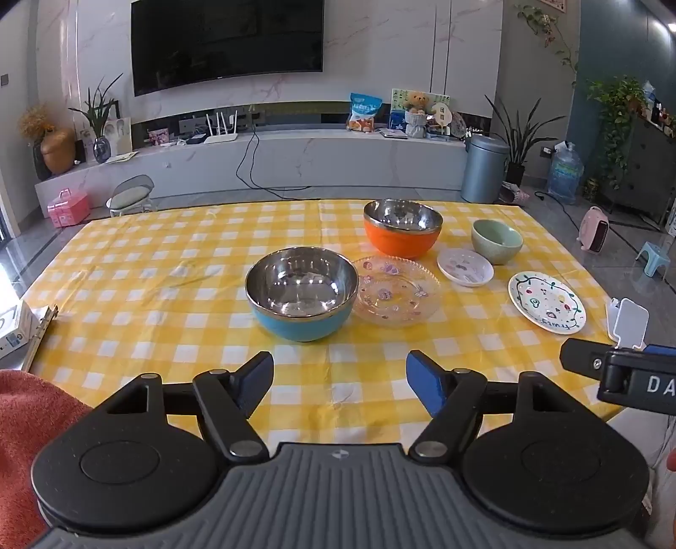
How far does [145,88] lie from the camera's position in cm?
135.6

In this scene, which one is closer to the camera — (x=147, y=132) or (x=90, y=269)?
(x=90, y=269)

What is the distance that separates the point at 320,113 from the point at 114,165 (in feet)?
4.303

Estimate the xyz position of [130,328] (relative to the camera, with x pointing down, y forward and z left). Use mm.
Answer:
(60, 346, 273)

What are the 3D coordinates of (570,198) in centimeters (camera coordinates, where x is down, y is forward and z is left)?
(-62.9, 182.3, -172.9)

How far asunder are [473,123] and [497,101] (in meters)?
0.239

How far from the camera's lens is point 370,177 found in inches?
67.04

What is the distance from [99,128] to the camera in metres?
1.407

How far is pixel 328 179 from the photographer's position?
1.698 meters

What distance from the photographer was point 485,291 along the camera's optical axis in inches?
16.82

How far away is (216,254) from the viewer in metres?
0.484

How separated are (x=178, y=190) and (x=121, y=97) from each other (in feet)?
2.708

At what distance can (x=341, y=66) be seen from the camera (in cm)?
150.3

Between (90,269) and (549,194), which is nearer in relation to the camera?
(90,269)

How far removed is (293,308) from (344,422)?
0.136 metres

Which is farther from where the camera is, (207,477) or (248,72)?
(248,72)

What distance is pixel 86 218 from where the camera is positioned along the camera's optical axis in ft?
4.903
